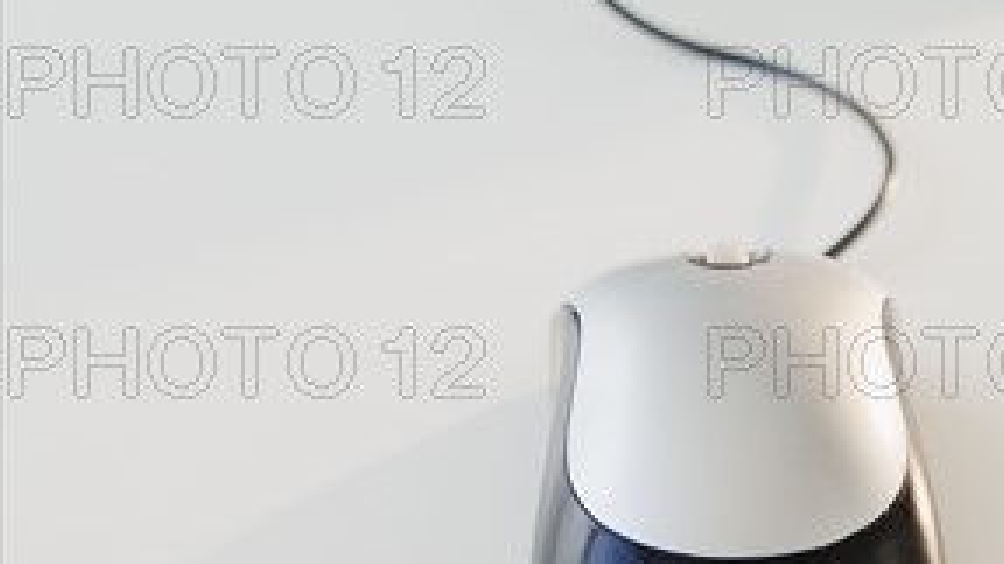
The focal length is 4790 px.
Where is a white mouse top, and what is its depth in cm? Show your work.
Position in the image: (736, 404)
Opposite edges: (575, 397), (904, 411)
Apparent size = √((904 - 575)² + (411 - 397)²) = 329 px
Real size ≈ 5.7 cm
Distance from the camera = focal length × real size / apparent size = 4790 × 5.7 / 329 = 83.0 cm
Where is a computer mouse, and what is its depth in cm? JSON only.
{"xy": [736, 492], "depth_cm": 80.7}
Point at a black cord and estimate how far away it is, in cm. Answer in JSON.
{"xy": [690, 40], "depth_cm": 102.6}
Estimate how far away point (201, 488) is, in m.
0.858
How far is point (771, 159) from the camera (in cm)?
97.5
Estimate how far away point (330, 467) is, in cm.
86.3
